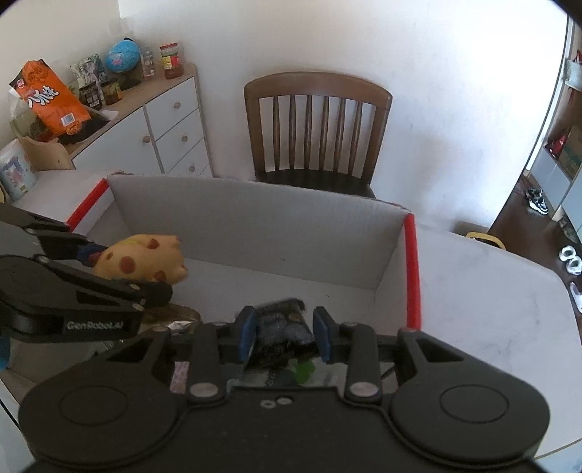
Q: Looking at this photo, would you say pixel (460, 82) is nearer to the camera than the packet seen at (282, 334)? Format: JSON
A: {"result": false}
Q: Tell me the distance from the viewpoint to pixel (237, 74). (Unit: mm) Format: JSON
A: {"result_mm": 788}
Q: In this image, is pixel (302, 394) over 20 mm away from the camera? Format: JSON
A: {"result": true}
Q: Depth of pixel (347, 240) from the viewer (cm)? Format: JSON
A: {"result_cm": 21.1}
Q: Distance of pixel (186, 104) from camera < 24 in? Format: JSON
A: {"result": false}
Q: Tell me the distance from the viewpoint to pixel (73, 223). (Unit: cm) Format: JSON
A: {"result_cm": 18.3}
